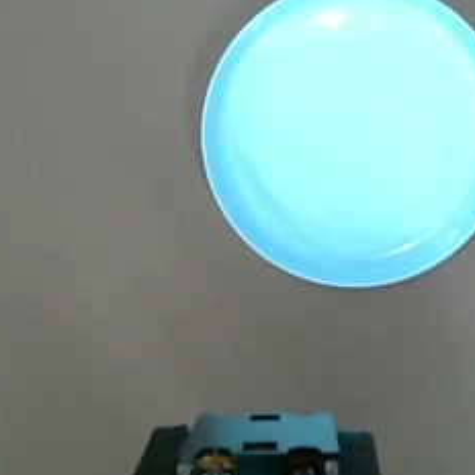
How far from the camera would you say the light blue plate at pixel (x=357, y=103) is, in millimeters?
Around 482 mm.

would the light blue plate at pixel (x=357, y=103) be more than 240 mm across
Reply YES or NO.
NO.

